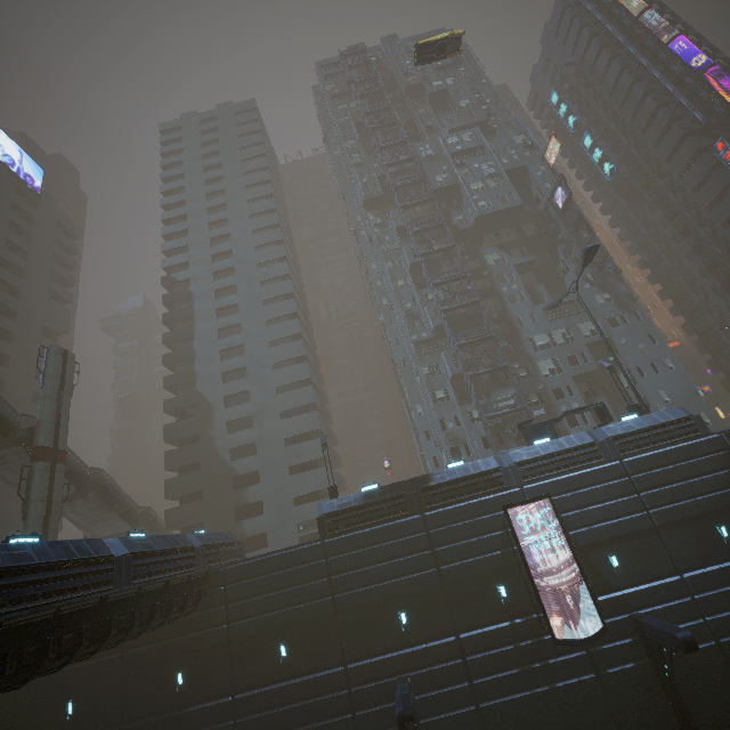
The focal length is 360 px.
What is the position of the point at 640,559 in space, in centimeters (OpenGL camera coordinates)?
(1466, -1035, -1942)

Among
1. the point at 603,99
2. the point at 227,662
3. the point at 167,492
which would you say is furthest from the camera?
the point at 603,99

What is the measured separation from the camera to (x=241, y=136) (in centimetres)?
5959

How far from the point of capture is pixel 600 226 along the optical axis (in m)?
74.8

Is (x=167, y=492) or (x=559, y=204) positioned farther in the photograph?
(x=559, y=204)

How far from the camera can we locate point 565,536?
19625mm

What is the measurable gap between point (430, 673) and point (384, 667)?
7.51 ft

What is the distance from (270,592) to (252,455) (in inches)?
753

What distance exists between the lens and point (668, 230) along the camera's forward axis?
169 ft

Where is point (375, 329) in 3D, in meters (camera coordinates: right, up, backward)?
(2.26, 7.49, -76.12)

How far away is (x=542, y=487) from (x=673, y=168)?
5280 centimetres

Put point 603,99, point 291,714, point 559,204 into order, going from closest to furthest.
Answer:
point 291,714, point 559,204, point 603,99

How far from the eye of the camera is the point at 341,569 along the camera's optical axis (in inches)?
808

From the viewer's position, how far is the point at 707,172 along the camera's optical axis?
44688 mm

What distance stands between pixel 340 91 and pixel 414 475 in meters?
66.3

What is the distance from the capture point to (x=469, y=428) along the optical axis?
3697 cm

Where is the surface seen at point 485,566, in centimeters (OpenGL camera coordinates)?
(655, -1095, -1986)

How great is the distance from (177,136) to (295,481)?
60441mm

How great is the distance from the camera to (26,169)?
162 feet

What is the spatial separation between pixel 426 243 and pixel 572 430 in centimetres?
2655

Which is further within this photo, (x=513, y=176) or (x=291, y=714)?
(x=513, y=176)

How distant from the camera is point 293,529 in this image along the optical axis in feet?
114

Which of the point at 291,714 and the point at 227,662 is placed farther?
the point at 227,662
